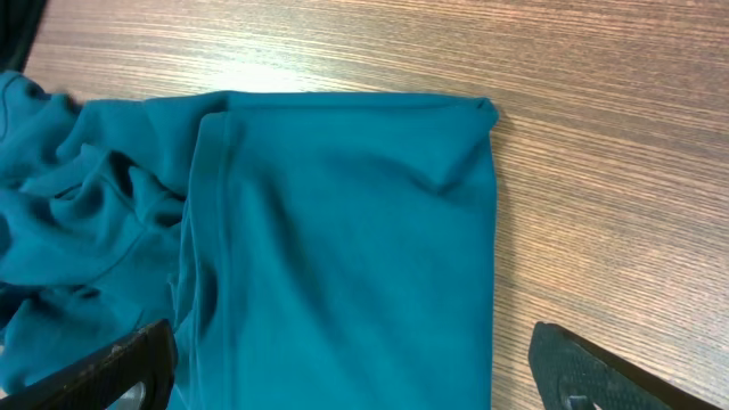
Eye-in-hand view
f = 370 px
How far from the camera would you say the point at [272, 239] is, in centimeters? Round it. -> 24
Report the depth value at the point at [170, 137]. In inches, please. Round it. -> 11
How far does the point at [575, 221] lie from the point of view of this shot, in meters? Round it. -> 0.21
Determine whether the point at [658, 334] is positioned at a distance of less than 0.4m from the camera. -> Yes
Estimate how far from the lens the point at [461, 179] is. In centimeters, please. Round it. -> 21
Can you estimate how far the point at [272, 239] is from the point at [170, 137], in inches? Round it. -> 5
